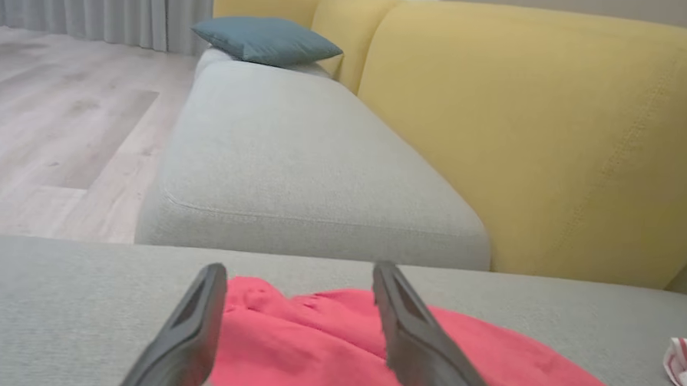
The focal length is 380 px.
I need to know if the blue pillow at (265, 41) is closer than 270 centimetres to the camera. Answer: Yes.
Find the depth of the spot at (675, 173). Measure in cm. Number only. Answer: 55.3
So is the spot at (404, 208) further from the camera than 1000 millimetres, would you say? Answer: No.
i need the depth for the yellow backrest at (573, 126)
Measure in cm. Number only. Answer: 59.4
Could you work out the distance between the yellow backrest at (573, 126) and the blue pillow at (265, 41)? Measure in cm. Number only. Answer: 120.8
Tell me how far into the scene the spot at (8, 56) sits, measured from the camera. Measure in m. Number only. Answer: 2.079
